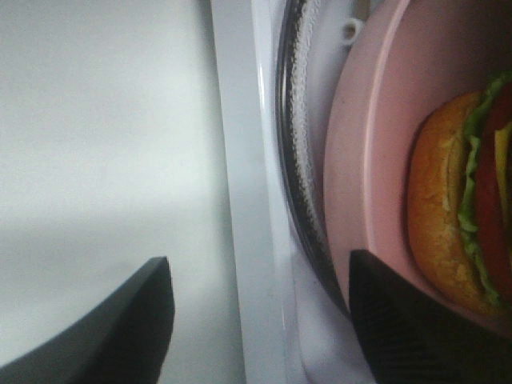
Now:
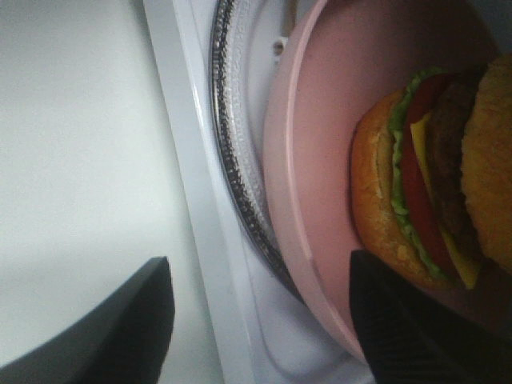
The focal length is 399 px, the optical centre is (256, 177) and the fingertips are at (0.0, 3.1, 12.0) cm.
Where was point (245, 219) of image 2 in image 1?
[297, 214]
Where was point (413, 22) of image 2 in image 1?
[488, 20]
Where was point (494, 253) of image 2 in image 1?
out of view
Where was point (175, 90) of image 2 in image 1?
[233, 68]
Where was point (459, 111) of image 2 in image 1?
out of view
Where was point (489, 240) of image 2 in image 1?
out of view
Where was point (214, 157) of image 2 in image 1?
[271, 142]
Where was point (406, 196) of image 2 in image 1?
[477, 211]
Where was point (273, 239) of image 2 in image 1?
[322, 242]
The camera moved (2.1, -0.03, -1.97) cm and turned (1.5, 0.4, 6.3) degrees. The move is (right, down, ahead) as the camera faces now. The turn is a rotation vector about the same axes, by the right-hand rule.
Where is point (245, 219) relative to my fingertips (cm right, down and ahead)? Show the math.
Same point in image 1: (297, 214)
Lens distortion: small
With the camera's turn undone = (297, 214) rotated by (-1.5, -0.4, -6.3) degrees = (299, 220)
Disparity in x = 299 - 245 = 54 px
Pixels from centre = 299 - 256 = 43 px
Depth = (focal length × move right - pixels from centre × move ahead) / disparity = (399 × 2.1 - 43 × (-1.97)) / 54 = (837.9 - (-84.71)) / 54 = 922.61 / 54 = 17.1 cm
Right of the camera = (x - centre x) × depth / focal length = (245 - 256) × 17.1 / 399 = -0.5 cm
Down from the camera = (y - centre y) × depth / focal length = (219 - 177) × 17.1 / 399 = 1.8 cm
From the fingertips = (right, down, depth) - fingertips = (-0.5, 1.8, 17.1) - (0.0, 3.1, 12.0) = (-0.5, -1.3, 5.1) cm
Would closing now pinch that exact spot? no
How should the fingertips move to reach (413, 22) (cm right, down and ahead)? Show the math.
Same point in image 1: (488, 20)
Lens distortion: small
With the camera's turn undone = (488, 20) rotated by (-1.5, -0.4, -6.3) degrees = (464, 9)
Disparity in x = 464 - 413 = 51 px
Pixels from centre = 464 - 256 = 208 px
Depth = (focal length × move right - pixels from centre × move ahead) / disparity = (399 × 2.1 - 208 × (-1.97)) / 51 = (837.9 - (-409.76)) / 51 = 1247.66 / 51 = 24.5 cm
Right of the camera ≈ 9.5 cm
Down from the camera ≈ -9.4 cm
From the fingertips = (right, down, depth) - fingertips = (9.5, -9.4, 24.5) - (0.0, 3.1, 12.0) = (9.5, -12.5, 12.5) cm
Would closing now pinch that exact spot? no
